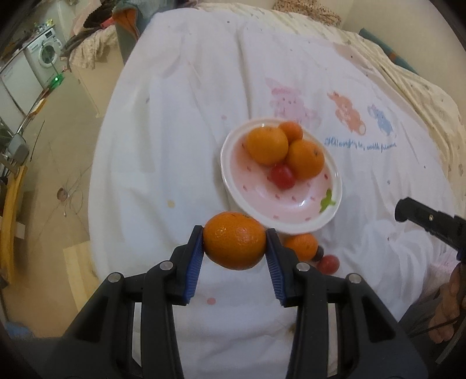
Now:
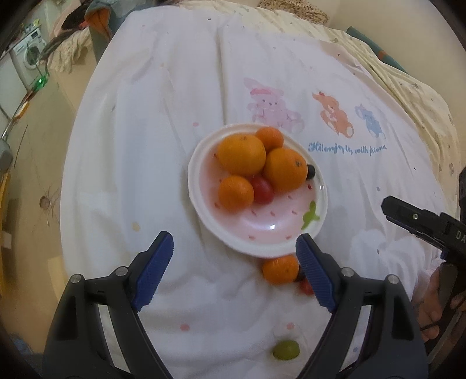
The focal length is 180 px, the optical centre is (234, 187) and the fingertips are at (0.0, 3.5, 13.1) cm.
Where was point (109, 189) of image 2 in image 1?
[145, 169]
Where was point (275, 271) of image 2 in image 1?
[297, 247]
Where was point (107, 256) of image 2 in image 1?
[142, 231]
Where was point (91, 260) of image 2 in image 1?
[124, 236]
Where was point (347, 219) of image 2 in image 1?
[360, 207]
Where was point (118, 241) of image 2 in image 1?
[153, 217]
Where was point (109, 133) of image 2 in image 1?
[143, 122]
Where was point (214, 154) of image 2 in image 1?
[242, 144]
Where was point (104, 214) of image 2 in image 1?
[139, 192]
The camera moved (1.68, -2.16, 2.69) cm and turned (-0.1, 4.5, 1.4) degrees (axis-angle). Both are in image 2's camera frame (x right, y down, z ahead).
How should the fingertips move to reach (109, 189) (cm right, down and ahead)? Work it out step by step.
Match in image 1: (145, 169)
Lens distortion: too large to triangulate
Depth ≈ 17.4 cm
Right of the camera ≈ -14.6 cm
Down from the camera ≈ 0.3 cm
From the fingertips = (right, down, depth) − fingertips = (-14.6, 0.3, 17.4) − (0.0, 3.5, 13.1) = (-14.6, -3.2, 4.3) cm
Between the fingers? no
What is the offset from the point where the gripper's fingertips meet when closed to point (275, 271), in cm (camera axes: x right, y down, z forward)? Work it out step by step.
Match in image 1: (297, 247)
Lens distortion: too large to triangulate
Depth ≈ 18.0 cm
Right of the camera ≈ 4.6 cm
Down from the camera ≈ 9.4 cm
From the fingertips = (right, down, depth) − fingertips = (4.6, 9.4, 18.0) − (0.0, 3.5, 13.1) = (4.6, 5.9, 4.9) cm
Between the fingers? no
